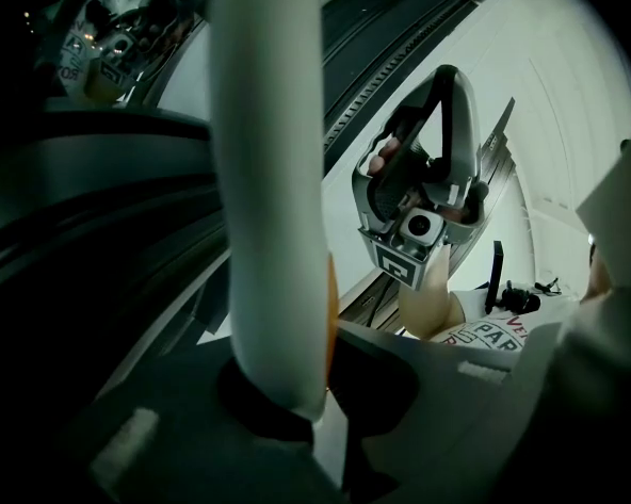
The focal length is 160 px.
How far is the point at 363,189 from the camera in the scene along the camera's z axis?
0.11m

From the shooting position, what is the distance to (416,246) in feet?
0.40

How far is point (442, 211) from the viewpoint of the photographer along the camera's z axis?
0.13 meters

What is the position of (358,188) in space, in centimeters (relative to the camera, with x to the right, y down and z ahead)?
(3.4, -4.9, 11.8)

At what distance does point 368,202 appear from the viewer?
11.9 cm

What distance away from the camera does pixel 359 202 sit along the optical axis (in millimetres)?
127

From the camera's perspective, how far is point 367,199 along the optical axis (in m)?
0.12

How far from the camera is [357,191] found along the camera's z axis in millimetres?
121

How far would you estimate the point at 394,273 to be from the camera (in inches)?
5.99

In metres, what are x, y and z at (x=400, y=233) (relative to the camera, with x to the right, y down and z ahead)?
(0.070, -0.014, 0.125)

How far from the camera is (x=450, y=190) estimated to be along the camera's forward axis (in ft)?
0.35

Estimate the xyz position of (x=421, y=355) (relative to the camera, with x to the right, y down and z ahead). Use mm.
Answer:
(45, 45, 57)
